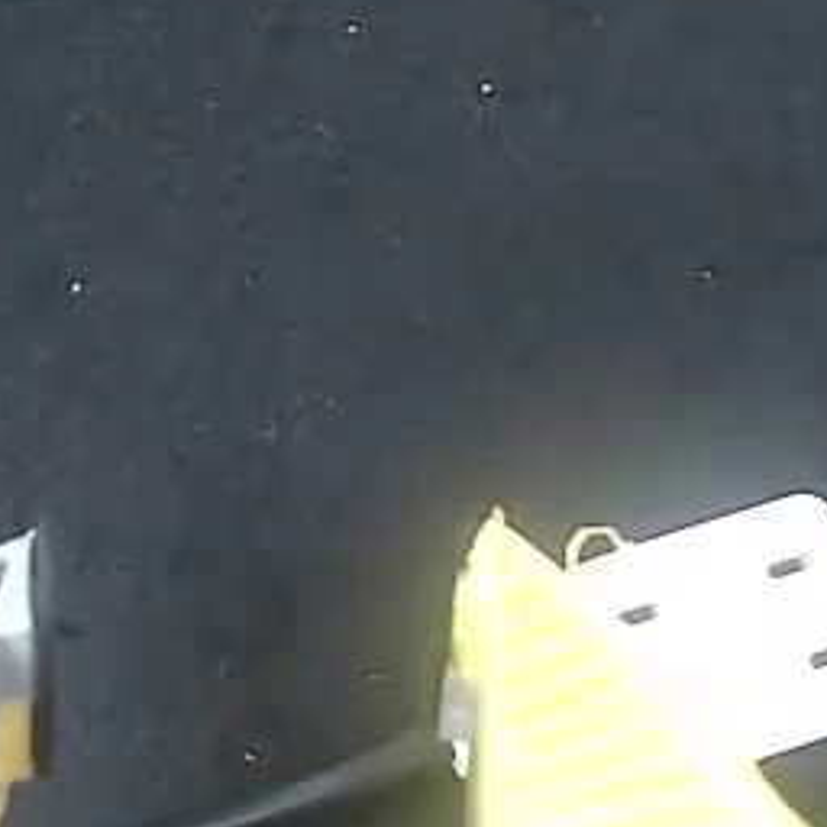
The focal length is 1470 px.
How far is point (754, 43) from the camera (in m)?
0.25
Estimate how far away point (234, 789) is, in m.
0.18
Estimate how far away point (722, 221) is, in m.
0.23
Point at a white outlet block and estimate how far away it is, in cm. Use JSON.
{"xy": [751, 612], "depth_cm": 18.4}
